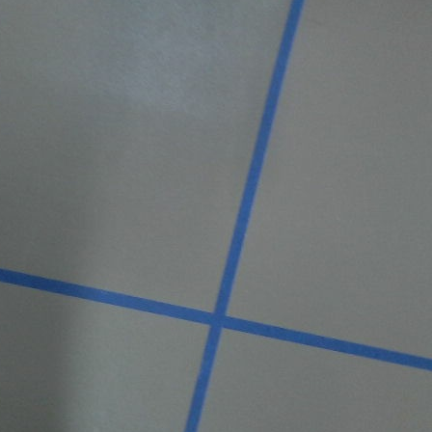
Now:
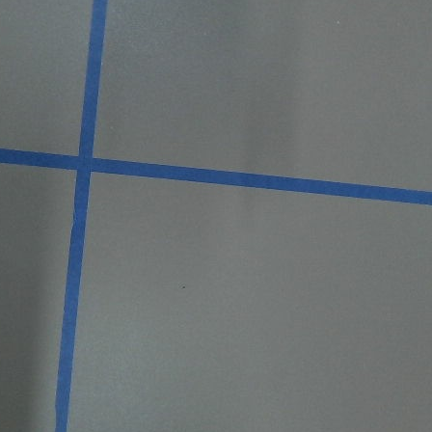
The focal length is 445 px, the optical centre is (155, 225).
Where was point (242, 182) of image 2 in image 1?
[346, 347]
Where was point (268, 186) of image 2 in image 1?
[368, 353]
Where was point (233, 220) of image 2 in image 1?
[334, 381]
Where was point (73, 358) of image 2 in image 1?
out of view
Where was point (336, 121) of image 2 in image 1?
out of view
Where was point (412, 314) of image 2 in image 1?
out of view
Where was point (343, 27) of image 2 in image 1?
out of view
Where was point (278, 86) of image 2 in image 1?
[386, 264]
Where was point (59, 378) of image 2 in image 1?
out of view
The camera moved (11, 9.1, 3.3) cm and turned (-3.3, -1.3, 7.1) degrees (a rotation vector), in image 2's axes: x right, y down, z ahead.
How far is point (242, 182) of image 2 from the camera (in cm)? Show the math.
Match in image 1: (346, 347)
Lens distortion: small
Corrected for the turn = (346, 347) rotated by (3.3, 1.3, -7.1) degrees = (368, 296)
Shift in x = 368 - 242 = 126 px
Pixels from centre = 368 - 155 = 213 px
Depth = (focal length * move right - pixels from centre * move ahead) / shift = (445 * 11 - 213 * 3.3) / 126 = (4895 - 702.9) / 126 = 4192.1 / 126 = 33.3 cm
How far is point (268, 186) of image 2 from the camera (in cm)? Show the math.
Match in image 1: (368, 353)
Lens distortion: small
Corrected for the turn = (368, 353) rotated by (3.3, 1.3, -7.1) degrees = (390, 299)
Shift in x = 390 - 268 = 122 px
Pixels from centre = 390 - 155 = 235 px
Depth = (focal length * move right - pixels from centre * move ahead) / shift = (445 * 11 - 235 * 3.3) / 122 = (4895 - 775.5) / 122 = 4119.5 / 122 = 33.8 cm
